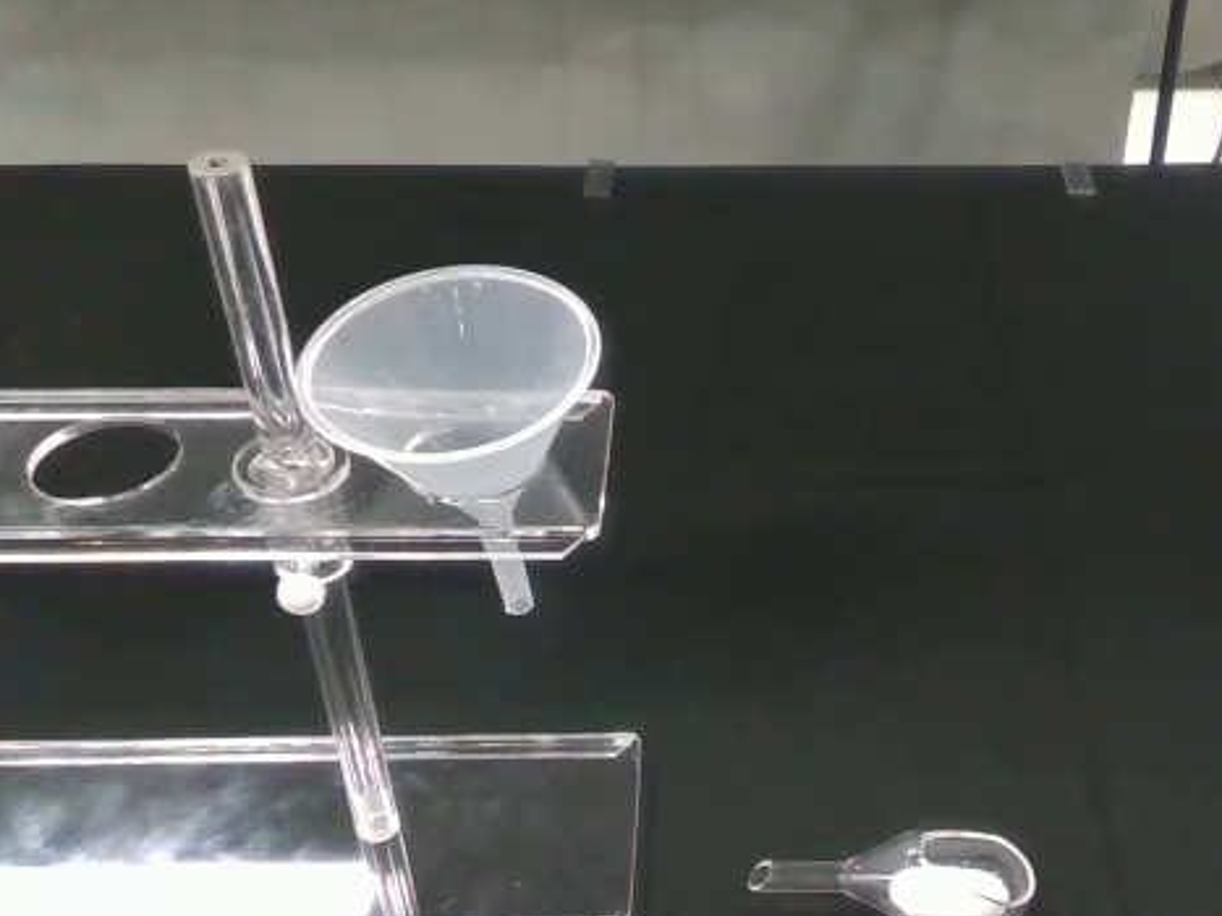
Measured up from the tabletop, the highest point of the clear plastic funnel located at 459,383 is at 0.230 m.
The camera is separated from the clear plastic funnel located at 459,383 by 0.507 m.
